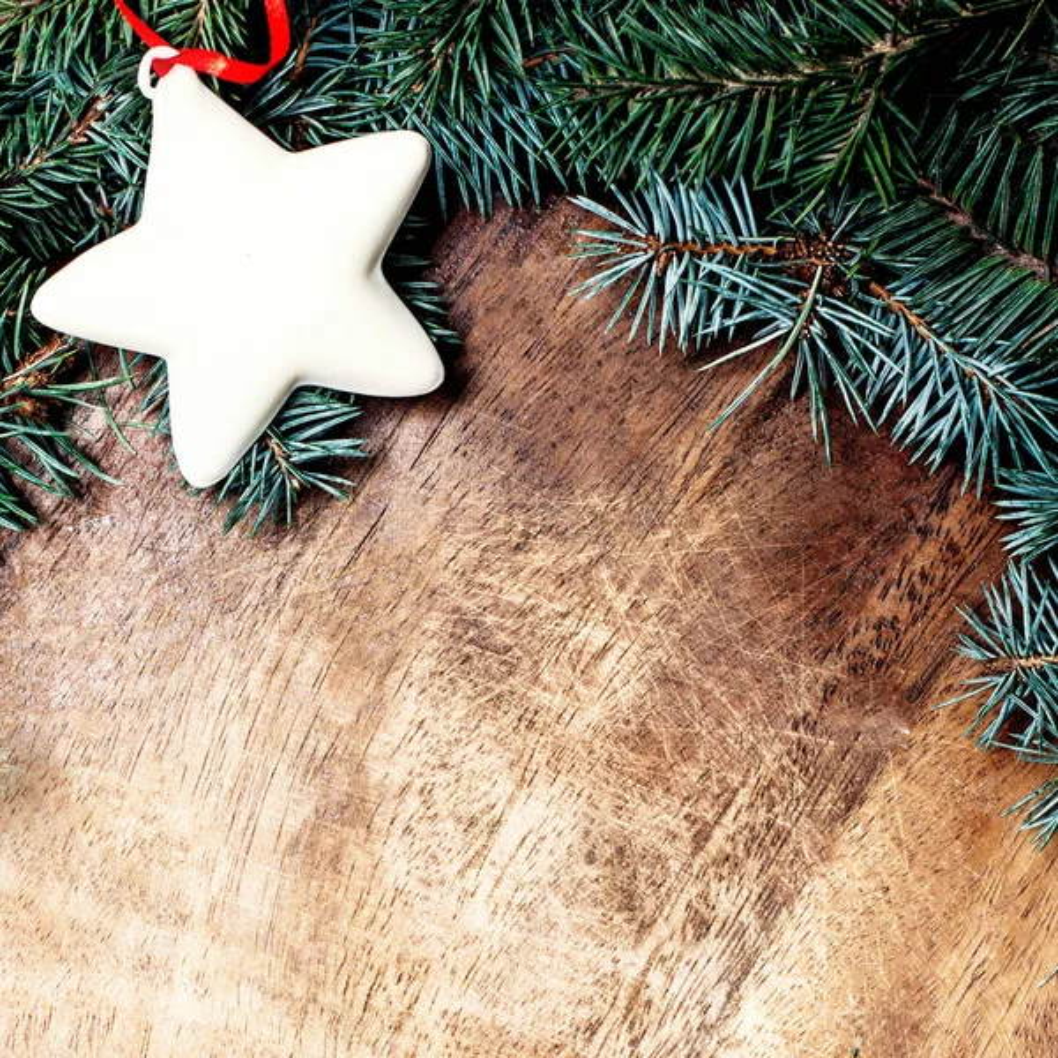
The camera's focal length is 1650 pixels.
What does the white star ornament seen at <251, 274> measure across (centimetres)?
approximately 8.2 centimetres
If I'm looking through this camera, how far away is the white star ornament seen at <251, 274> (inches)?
approximately 14.1 inches
